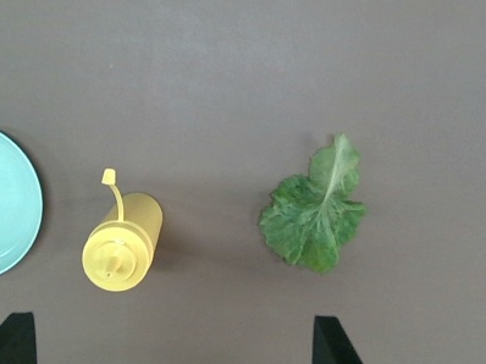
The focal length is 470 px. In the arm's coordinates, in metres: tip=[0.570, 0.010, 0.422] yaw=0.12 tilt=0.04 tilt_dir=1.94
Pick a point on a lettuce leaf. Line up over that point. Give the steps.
Lettuce leaf: at (315, 215)
Where the gripper would land: (202, 178)
Error right in the image ≈ 0.136 m
Error up in the image ≈ -0.047 m
Image right, in the arm's axes = (cos(yaw), sin(yaw)) = (cos(0.12), sin(0.12)) = (0.993, 0.120)
Image up, in the arm's axes = (-sin(yaw), cos(yaw)) = (-0.120, 0.993)
Move = error right × image right + error up × image up = 0.136 × (0.993, 0.120) + (-0.047) × (-0.120, 0.993) = (0.141, -0.030) m
Target = tip + move = (0.570, 0.010) + (0.141, -0.030) = (0.711, -0.020) m
Distance to move = √(0.141² + (-0.030)²) = 0.144 m
Lined up before moving (within 0.02 m)? 0.144 ≥ 0.02, so no
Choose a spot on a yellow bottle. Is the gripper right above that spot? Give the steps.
Yellow bottle: at (122, 244)
Where the gripper would land: (202, 178)
Error right in the image ≈ -0.068 m
Error up in the image ≈ -0.037 m
Image right, in the arm's axes = (cos(yaw), sin(yaw)) = (cos(0.12), sin(0.12)) = (0.993, 0.120)
Image up, in the arm's axes = (-sin(yaw), cos(yaw)) = (-0.120, 0.993)
Move = error right × image right + error up × image up = -0.068 × (0.993, 0.120) + (-0.037) × (-0.120, 0.993) = (-0.063, -0.045) m
Target = tip + move = (0.570, 0.010) + (-0.063, -0.045) = (0.507, -0.035) m
Distance to move = √((-0.063)² + (-0.045)²) = 0.077 m
Lined up (within 0.02 m)? 0.077 ≥ 0.02, so no
